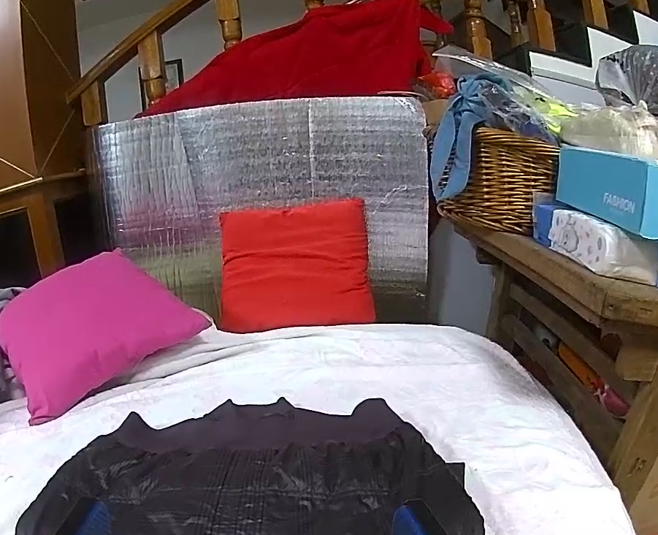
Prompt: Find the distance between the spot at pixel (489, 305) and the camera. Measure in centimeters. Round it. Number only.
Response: 139

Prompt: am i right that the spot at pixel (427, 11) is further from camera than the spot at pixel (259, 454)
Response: Yep.

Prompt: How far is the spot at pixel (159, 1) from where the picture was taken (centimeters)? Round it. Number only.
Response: 380

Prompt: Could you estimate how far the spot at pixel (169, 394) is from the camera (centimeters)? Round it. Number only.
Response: 75

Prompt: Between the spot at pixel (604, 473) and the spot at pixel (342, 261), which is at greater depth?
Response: spot at pixel (342, 261)

